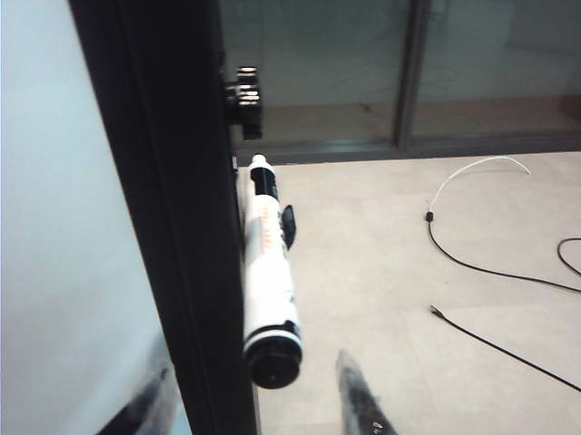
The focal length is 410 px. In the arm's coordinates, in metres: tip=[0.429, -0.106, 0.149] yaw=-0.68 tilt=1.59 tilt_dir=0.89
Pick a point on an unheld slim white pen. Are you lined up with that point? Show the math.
Unheld slim white pen: at (266, 272)
Going straight down, the gripper lands at: (259, 402)
Error right in the image ≈ -0.002 m
Error up in the image ≈ 0.037 m
Image right, in the arm's axes = (cos(yaw), sin(yaw)) = (cos(-0.68), sin(-0.68)) = (0.778, -0.629)
Image up, in the arm's axes = (-sin(yaw), cos(yaw)) = (0.629, 0.778)
Move = error right × image right + error up × image up = -0.002 × (0.778, -0.629) + 0.037 × (0.629, 0.778) = (0.022, 0.030) m
New position = tip + move = (0.429, -0.106) + (0.022, 0.030) = (0.451, -0.076) m
Length of the move = √(0.022² + 0.030²) = 0.037 m
Lined up (within 0.02 m)? 0.037 ≥ 0.02, so no
